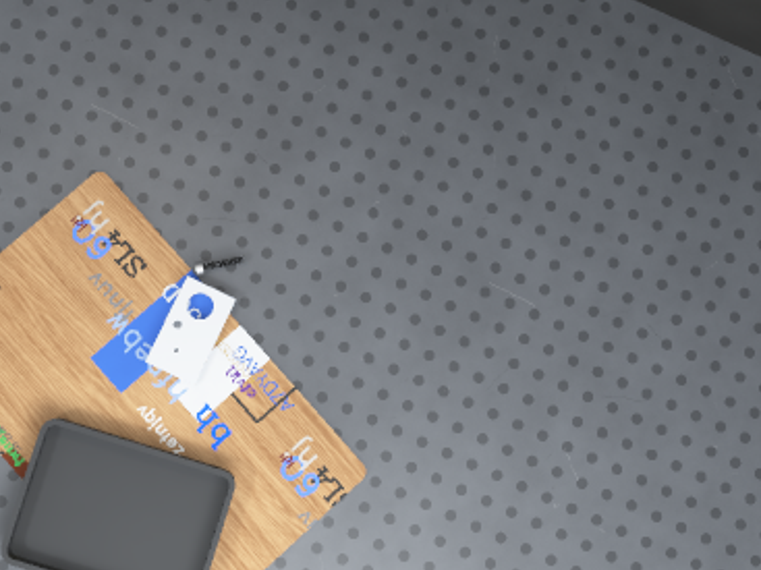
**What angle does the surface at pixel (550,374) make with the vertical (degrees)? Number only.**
90

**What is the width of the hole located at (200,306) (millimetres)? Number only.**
24

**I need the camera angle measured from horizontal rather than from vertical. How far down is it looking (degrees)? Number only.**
82

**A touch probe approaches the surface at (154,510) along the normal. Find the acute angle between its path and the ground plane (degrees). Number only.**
90

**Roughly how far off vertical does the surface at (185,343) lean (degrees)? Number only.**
88

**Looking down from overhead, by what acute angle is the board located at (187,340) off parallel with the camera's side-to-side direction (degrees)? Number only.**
65

